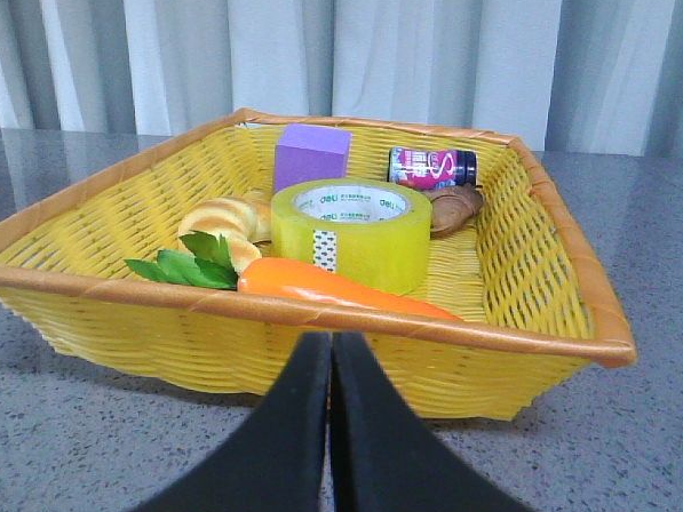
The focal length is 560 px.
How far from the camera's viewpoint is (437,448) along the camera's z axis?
2.81 inches

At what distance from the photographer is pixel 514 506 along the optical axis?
2.28 inches

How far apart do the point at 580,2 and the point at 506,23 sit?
0.313ft

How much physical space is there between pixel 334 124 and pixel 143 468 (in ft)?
1.30

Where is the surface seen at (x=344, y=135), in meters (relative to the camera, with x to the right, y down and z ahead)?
(0.003, -0.109, 0.506)

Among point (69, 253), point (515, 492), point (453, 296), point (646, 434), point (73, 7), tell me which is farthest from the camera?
point (73, 7)

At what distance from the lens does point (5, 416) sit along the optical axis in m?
0.27

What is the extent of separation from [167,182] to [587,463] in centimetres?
31.8

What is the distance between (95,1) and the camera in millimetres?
698

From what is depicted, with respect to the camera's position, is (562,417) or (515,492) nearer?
(515,492)

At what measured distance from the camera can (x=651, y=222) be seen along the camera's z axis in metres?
0.52

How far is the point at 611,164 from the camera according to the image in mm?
687

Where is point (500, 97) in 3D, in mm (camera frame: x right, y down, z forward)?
(199, -199, 707)

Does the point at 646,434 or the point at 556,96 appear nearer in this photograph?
the point at 646,434

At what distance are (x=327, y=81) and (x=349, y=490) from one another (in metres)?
0.73

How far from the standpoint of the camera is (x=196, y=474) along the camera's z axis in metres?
0.07

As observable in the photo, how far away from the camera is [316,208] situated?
1.362 ft

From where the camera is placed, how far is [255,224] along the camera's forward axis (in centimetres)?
41.6

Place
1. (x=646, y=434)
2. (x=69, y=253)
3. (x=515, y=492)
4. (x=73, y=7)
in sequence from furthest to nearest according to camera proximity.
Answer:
1. (x=73, y=7)
2. (x=69, y=253)
3. (x=646, y=434)
4. (x=515, y=492)

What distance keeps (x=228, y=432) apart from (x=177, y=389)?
1.70 inches

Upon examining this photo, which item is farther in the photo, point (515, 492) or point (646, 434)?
point (646, 434)

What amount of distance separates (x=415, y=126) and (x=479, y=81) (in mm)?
196

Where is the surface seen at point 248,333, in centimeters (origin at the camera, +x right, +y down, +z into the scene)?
(-3.8, 3.2, 23.3)
